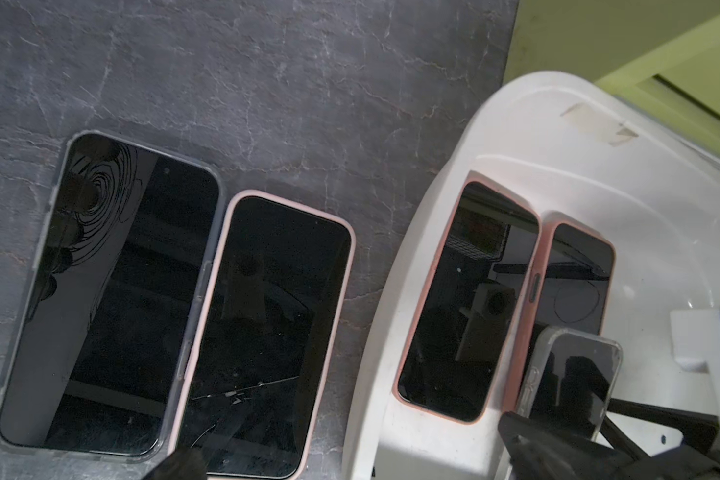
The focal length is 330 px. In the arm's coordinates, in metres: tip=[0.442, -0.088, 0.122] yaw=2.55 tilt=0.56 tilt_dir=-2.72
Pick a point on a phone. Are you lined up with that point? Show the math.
Phone: at (258, 363)
Where the gripper would land: (300, 364)
Gap right in the image: about -0.024 m
Gap up in the image: about 0.002 m
Image right, in the arm's axes = (cos(yaw), sin(yaw)) = (cos(2.55), sin(2.55)) = (-0.830, 0.558)
Image up, in the arm's axes = (-sin(yaw), cos(yaw)) = (-0.558, -0.830)
Move = gap right * image right + gap up * image up = -0.024 * (-0.830, 0.558) + 0.002 * (-0.558, -0.830) = (0.019, -0.015) m
New position = tip + move = (0.442, -0.088) + (0.019, -0.015) = (0.461, -0.103) m
Distance to move = sqrt(0.019^2 + (-0.015)^2) = 0.024 m
Lined up (within 0.02 m)? 0.024 >= 0.02, so no
